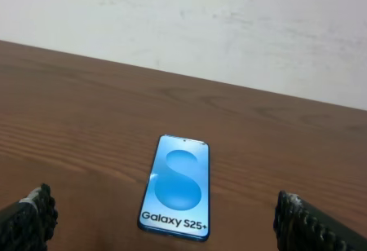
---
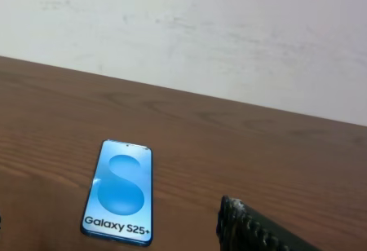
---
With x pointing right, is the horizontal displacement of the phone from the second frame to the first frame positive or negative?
Positive
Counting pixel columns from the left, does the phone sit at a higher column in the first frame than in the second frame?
Yes
